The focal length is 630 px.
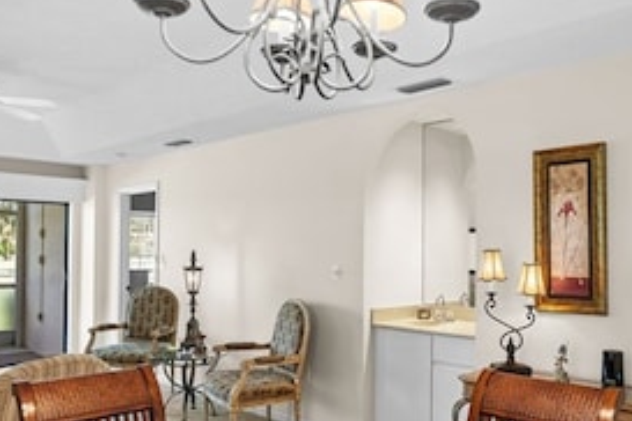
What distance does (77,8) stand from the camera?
341 cm

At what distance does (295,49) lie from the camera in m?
1.92

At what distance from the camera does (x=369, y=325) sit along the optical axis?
15.1 feet

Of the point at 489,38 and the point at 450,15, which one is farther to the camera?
the point at 489,38

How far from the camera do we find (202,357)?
5372 millimetres

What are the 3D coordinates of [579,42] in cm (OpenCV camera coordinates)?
(132, -83, 323)

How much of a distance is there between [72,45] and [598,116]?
3.09 m

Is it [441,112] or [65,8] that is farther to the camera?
[441,112]

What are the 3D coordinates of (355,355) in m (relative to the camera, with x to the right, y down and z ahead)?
(0.29, 1.09, 4.64)

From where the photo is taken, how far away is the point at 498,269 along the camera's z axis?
3606mm

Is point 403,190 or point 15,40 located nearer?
point 15,40

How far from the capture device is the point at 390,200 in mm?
4890

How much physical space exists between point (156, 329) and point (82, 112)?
215cm

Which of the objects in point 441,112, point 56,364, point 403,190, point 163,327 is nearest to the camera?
point 56,364

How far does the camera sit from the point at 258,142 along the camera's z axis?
18.5 feet

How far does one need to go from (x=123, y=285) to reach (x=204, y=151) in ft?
7.49

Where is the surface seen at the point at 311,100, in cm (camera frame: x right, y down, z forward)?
(-3, -77, 460)

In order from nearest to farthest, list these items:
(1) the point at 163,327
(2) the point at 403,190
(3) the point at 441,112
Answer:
(3) the point at 441,112
(2) the point at 403,190
(1) the point at 163,327

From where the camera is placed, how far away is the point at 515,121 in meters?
3.78

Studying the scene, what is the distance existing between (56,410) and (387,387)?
3041 millimetres

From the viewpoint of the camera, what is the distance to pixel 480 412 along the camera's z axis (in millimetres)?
2004

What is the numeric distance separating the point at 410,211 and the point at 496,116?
53.6 inches

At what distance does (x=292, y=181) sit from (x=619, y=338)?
285cm
